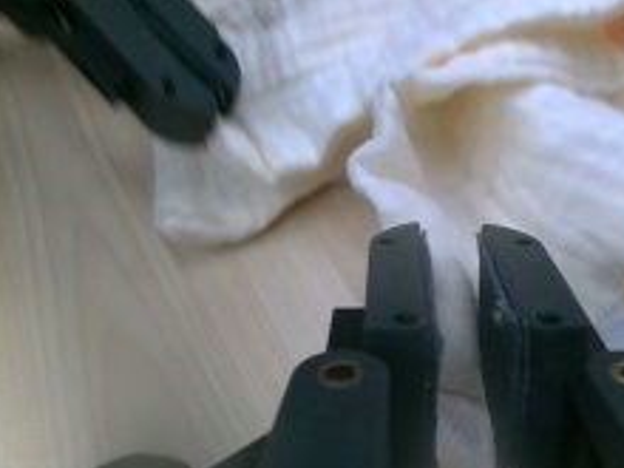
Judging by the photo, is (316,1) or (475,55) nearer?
(475,55)

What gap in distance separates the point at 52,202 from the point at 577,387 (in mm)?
178

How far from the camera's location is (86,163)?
209mm

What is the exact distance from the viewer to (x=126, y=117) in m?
0.216

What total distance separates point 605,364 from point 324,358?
32mm

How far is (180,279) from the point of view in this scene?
0.171 meters

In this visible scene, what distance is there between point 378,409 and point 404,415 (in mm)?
12

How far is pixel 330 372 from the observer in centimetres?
7.1

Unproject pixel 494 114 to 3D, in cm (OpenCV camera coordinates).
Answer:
(4.0, -2.6, 12.9)

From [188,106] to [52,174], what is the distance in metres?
0.086

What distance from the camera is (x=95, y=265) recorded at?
184mm

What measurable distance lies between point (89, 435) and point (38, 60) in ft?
0.525

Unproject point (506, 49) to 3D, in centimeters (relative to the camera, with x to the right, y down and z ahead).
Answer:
(4.2, -4.0, 13.0)

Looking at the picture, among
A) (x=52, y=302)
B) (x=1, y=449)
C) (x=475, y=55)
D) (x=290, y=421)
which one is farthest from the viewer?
(x=52, y=302)

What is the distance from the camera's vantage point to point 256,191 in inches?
6.59

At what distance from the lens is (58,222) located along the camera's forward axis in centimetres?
19.8

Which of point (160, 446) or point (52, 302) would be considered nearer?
point (160, 446)

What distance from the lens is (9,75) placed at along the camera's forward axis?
0.254 metres

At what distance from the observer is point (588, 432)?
6.4 cm

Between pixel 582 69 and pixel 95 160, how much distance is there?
0.151 meters

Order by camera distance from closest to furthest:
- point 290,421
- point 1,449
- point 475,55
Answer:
point 290,421
point 475,55
point 1,449

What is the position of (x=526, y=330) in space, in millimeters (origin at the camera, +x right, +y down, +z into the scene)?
(26, 12, 71)

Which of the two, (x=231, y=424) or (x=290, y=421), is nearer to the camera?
(x=290, y=421)
